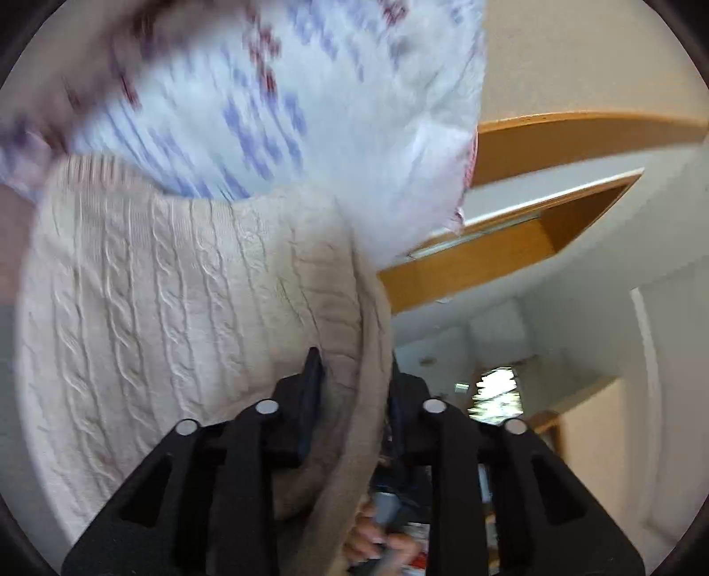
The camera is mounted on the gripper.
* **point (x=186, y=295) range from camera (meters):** 0.137
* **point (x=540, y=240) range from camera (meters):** 1.453
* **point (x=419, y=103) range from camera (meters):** 0.166
